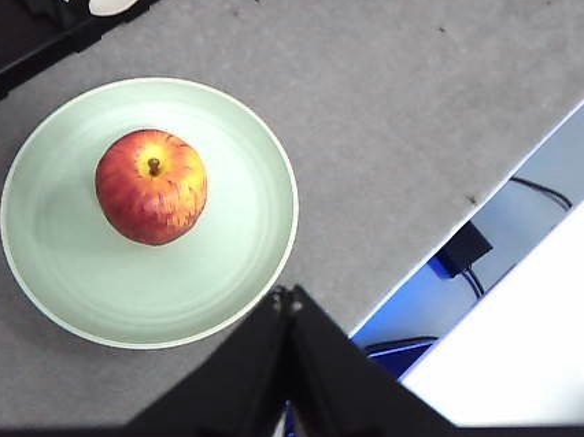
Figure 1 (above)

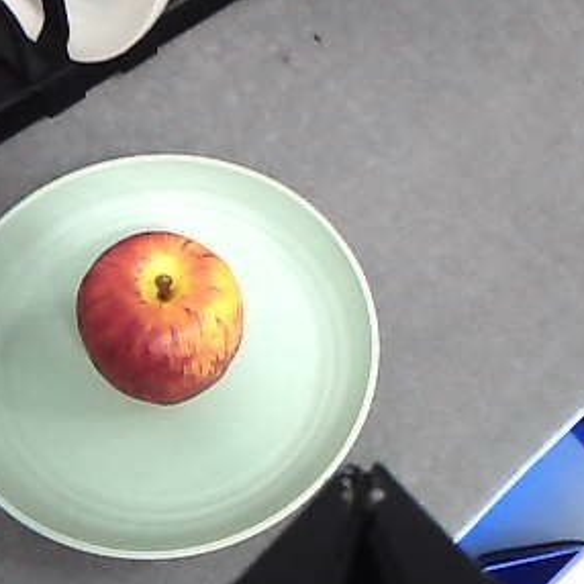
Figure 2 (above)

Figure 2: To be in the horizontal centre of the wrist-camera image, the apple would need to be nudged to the right.
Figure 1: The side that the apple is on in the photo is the left.
